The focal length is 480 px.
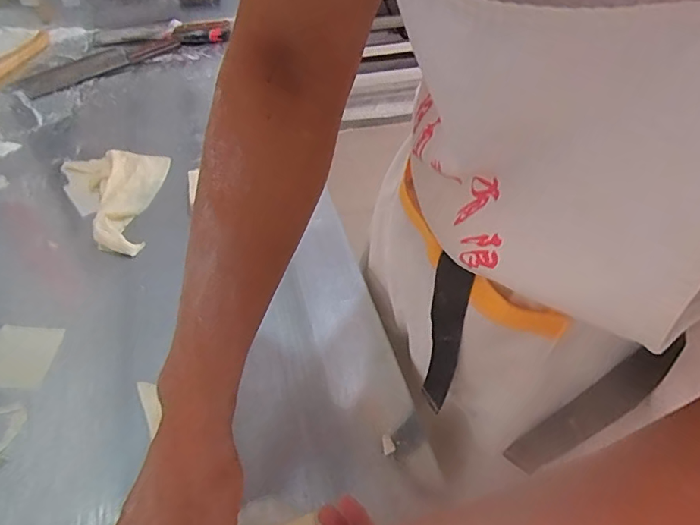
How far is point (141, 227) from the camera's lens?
2.182 feet

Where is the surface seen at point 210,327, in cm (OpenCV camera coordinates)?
(-8.9, 4.1, 30.1)

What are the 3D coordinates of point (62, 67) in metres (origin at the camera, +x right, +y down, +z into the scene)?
(-0.618, -0.419, 1.005)

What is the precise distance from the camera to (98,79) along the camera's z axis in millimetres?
970

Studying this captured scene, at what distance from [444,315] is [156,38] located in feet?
3.390

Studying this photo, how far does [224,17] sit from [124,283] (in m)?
0.831

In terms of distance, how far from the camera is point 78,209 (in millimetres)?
695

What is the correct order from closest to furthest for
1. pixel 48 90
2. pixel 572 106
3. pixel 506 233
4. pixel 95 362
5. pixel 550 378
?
1. pixel 572 106
2. pixel 506 233
3. pixel 550 378
4. pixel 95 362
5. pixel 48 90

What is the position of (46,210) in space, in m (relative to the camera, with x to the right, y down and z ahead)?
(-0.457, -0.078, 0.703)

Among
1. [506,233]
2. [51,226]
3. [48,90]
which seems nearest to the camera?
[506,233]

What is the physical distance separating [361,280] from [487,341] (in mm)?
250

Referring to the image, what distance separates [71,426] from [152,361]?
0.102m

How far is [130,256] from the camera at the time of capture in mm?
630

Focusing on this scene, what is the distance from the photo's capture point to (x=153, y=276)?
23.93 inches

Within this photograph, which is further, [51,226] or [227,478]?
[51,226]

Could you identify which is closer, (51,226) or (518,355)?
(518,355)

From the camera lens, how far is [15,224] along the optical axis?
67.0 centimetres

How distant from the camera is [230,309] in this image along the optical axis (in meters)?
0.310

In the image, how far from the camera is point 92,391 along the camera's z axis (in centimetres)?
50.8

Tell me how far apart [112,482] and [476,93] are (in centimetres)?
47.5

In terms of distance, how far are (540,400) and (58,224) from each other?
0.665 meters

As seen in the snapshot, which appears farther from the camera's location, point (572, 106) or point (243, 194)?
point (243, 194)

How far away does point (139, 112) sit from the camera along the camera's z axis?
0.899 meters
